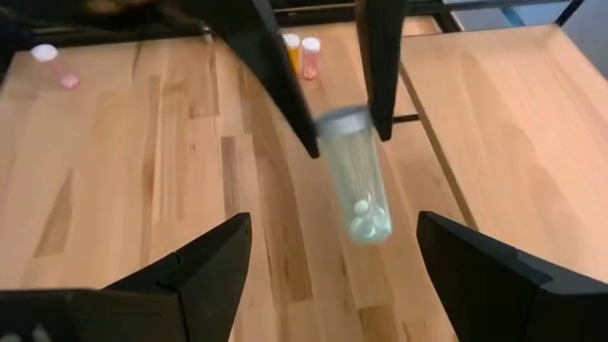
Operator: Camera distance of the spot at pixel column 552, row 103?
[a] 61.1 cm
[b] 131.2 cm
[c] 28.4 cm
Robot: c
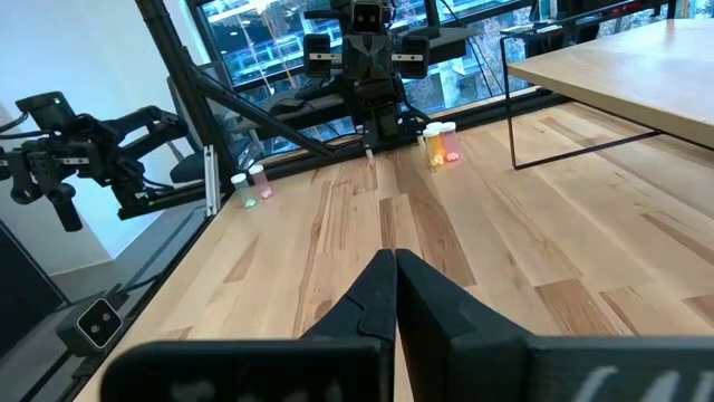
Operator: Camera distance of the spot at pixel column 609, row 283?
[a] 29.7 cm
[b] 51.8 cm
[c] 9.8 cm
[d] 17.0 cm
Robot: a
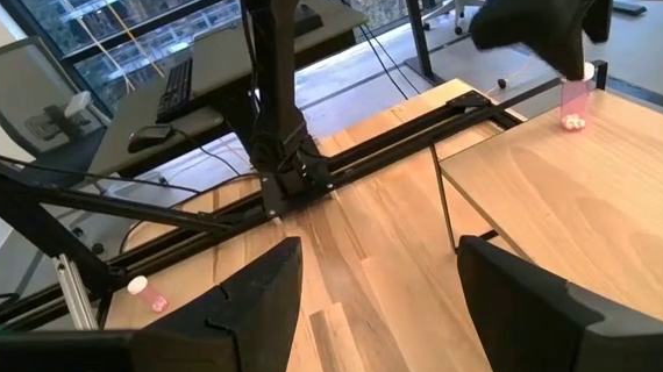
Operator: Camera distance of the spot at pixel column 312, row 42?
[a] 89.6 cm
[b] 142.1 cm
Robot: a
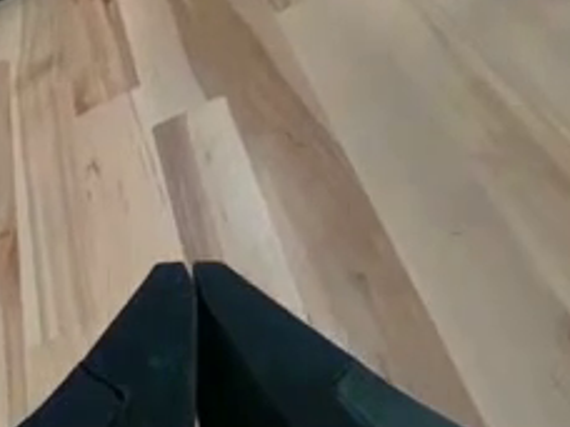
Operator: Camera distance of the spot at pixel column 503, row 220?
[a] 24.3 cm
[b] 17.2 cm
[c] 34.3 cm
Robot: c
